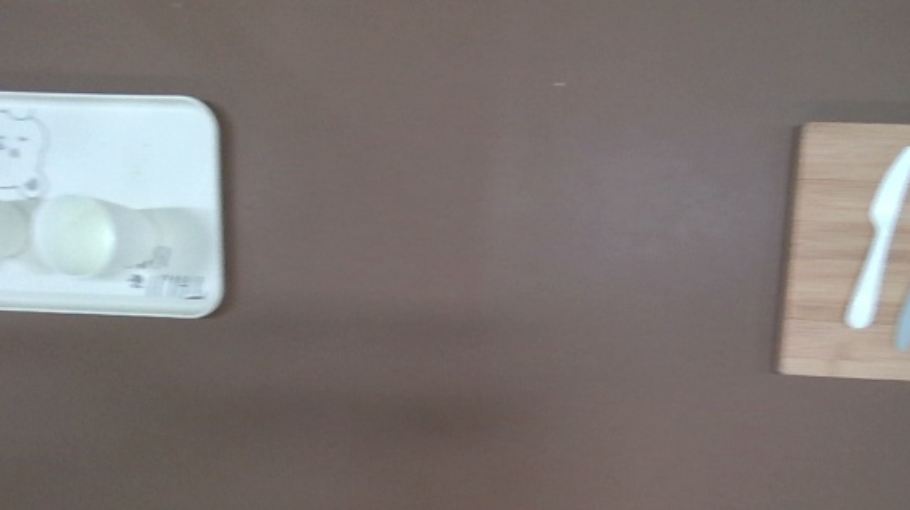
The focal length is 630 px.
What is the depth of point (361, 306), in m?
0.636
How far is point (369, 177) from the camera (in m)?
0.617
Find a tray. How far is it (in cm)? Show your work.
Pixel: (198, 179)
Opposite edges: (111, 95), (111, 314)
Apparent size = 314 - 95 = 219 px
Actual size ≈ 22.3 cm
Depth = focal length * actual size / apparent size = 630 * 22.3 / 219 = 64.2 cm
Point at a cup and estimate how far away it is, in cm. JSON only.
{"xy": [79, 232], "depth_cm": 57.8}
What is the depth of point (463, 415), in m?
0.644
